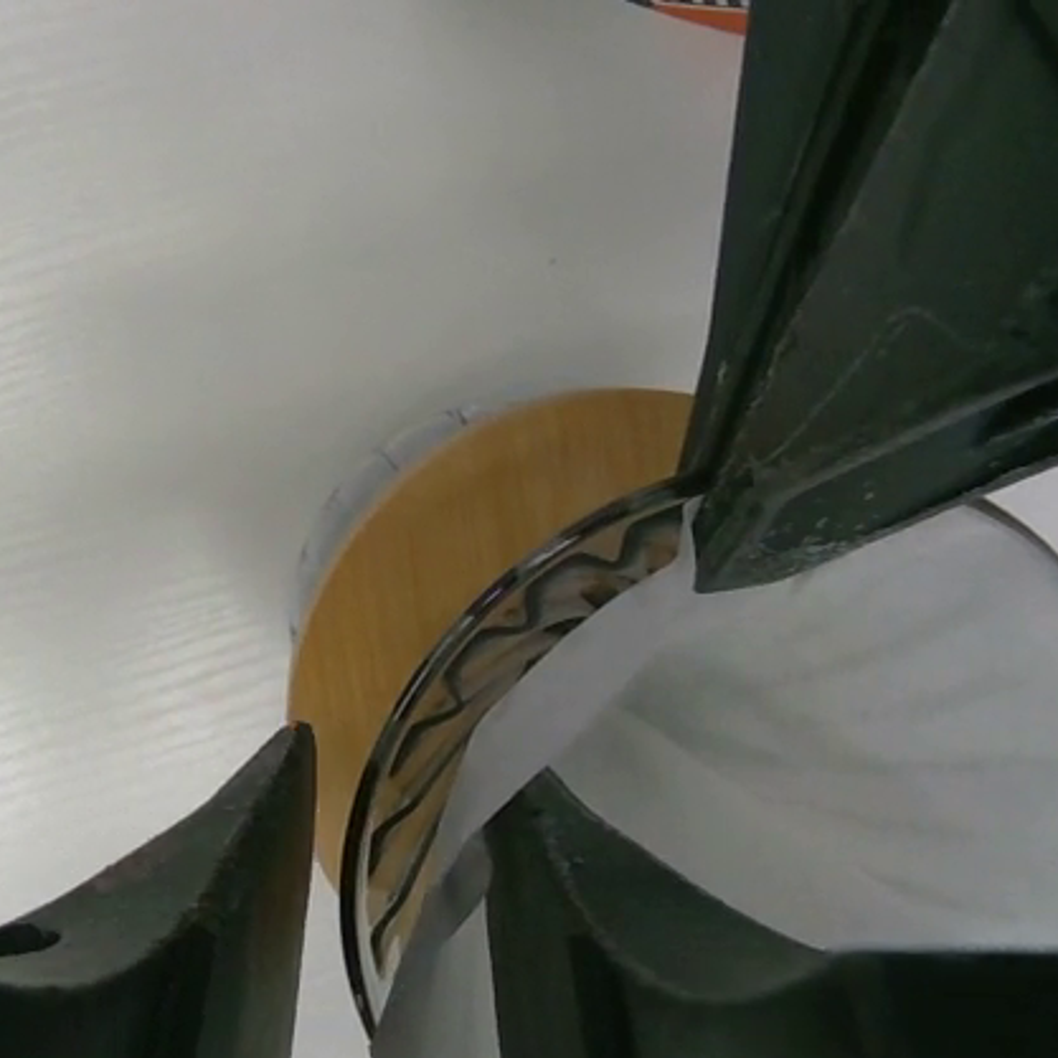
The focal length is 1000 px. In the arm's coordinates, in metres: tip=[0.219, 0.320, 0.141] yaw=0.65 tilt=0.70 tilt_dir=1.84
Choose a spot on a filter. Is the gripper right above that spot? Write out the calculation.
Filter: at (876, 737)
Going straight down, the gripper lands at: (396, 752)
Offset right in the image: about 0.065 m
Offset up in the image: about 0.005 m
Image right, in the arm's axes = (cos(yaw), sin(yaw)) = (cos(0.65), sin(0.65)) = (0.796, 0.605)
Image up, in the arm's axes = (-sin(yaw), cos(yaw)) = (-0.605, 0.796)
Move = offset right * image right + offset up * image up = 0.065 * (0.796, 0.605) + 0.005 * (-0.605, 0.796) = (0.049, 0.043) m
Target = tip + move = (0.219, 0.320) + (0.049, 0.043) = (0.268, 0.363) m
Distance to move = sqrt(0.049^2 + 0.043^2) = 0.065 m
Lined up (within 0.02 m)? 0.065 >= 0.02, so no
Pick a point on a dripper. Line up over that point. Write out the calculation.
Dripper: at (422, 546)
Going straight down, the gripper lands at: (396, 752)
Offset right in the image: about 0.011 m
Offset up in the image: about 0.027 m
Image right, in the arm's axes = (cos(yaw), sin(yaw)) = (cos(0.65), sin(0.65)) = (0.796, 0.605)
Image up, in the arm's axes = (-sin(yaw), cos(yaw)) = (-0.605, 0.796)
Move = offset right * image right + offset up * image up = 0.011 * (0.796, 0.605) + 0.027 * (-0.605, 0.796) = (-0.008, 0.028) m
Target = tip + move = (0.219, 0.320) + (-0.008, 0.028) = (0.211, 0.348) m
Distance to move = sqrt((-0.008)^2 + 0.028^2) = 0.029 m
Lined up before moving (within 0.02 m)? 0.029 >= 0.02, so no
